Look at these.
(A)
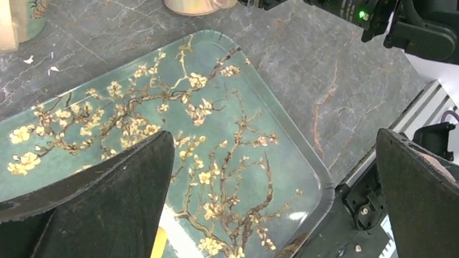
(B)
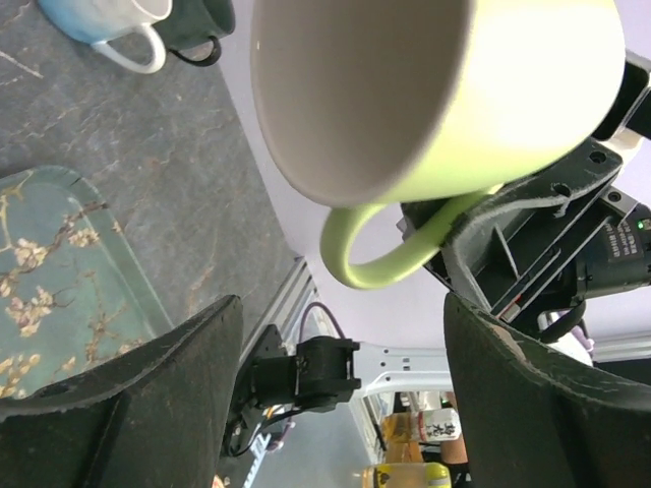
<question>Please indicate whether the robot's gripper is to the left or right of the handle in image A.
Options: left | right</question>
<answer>right</answer>
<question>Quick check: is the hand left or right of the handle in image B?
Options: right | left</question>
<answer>right</answer>
